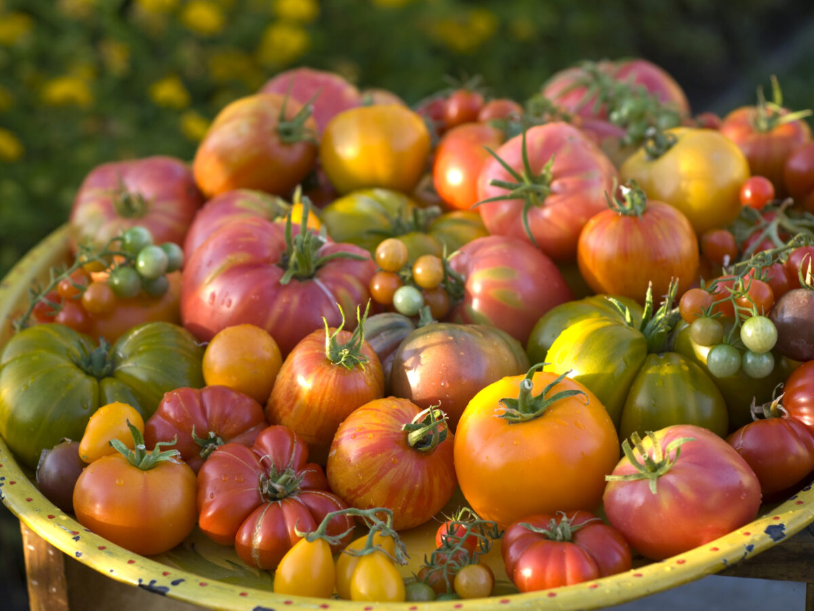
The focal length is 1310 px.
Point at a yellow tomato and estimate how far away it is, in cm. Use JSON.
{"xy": [692, 176], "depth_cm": 83.3}
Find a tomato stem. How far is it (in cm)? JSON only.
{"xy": [534, 402], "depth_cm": 66.2}
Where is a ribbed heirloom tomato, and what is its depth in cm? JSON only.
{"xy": [533, 448], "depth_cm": 65.6}
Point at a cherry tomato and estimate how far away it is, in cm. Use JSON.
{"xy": [243, 361], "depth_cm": 74.0}
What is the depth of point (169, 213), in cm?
92.2
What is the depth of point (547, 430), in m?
0.659
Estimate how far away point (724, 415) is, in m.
0.705
